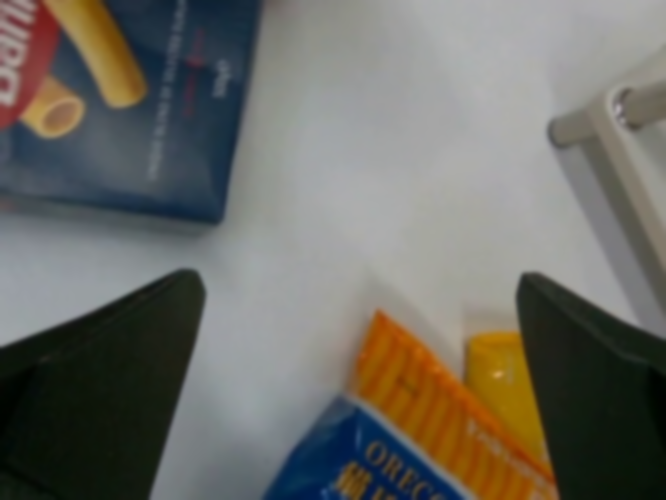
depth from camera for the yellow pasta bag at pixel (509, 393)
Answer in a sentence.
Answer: It's about 36.6 cm away.
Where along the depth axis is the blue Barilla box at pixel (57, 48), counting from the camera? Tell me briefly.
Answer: Roughly 23.7 cm from the viewpoint.
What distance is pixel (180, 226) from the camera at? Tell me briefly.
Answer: About 27.0 cm from the camera.
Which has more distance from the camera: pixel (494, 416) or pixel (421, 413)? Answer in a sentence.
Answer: Pixel (494, 416) is the farther one.
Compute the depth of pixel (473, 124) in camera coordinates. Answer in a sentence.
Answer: I'd say 39.0 cm.
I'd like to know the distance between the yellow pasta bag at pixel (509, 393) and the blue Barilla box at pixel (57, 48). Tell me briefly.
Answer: About 32.2 cm.
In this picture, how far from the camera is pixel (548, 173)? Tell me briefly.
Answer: Approximately 41.1 cm.
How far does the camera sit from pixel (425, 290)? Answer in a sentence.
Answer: That's 37.3 cm.
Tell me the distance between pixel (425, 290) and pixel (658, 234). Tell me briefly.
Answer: Looks like 16.7 cm.
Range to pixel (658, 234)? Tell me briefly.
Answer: Around 36.5 cm.
